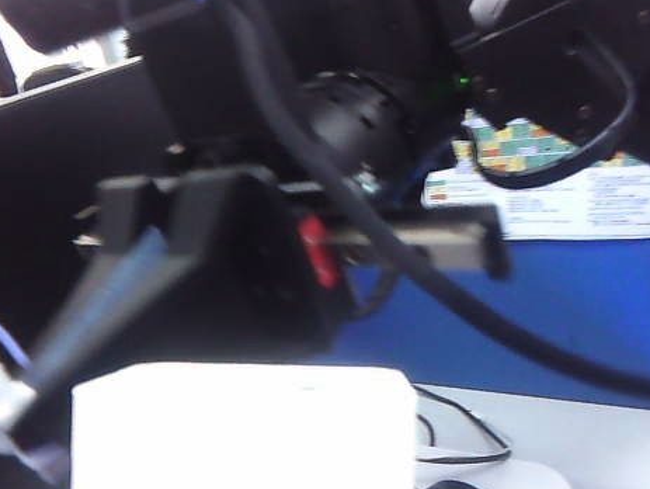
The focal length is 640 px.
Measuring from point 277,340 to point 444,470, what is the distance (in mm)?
613

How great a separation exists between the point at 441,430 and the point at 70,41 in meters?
0.764

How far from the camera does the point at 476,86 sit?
252 millimetres

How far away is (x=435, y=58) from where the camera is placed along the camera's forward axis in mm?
248

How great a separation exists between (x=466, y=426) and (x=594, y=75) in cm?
67.8

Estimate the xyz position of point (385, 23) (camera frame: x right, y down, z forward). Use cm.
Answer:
(2.2, -7.9, 23.5)

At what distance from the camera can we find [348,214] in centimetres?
16.3

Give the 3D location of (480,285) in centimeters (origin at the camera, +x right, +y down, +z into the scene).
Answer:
(20.9, 5.6, 85.7)

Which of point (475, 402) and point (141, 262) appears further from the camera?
point (475, 402)

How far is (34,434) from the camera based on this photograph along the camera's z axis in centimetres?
14.1

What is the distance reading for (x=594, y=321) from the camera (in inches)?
32.03

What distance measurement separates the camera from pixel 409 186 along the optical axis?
237mm

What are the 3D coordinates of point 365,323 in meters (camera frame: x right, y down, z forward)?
(0.062, 0.120, 0.960)

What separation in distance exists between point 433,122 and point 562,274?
0.622 metres

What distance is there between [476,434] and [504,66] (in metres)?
0.673

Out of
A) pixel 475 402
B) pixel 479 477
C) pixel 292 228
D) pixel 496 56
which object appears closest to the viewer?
pixel 292 228

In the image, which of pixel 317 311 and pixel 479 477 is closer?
pixel 317 311

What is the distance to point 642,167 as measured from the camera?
720 mm

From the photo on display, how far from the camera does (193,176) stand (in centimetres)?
17.6

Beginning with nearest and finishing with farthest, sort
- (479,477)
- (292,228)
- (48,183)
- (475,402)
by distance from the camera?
(292,228), (48,183), (479,477), (475,402)

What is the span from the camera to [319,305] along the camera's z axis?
7.00 inches

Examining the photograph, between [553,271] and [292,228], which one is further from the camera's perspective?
[553,271]

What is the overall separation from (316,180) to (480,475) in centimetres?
63.2
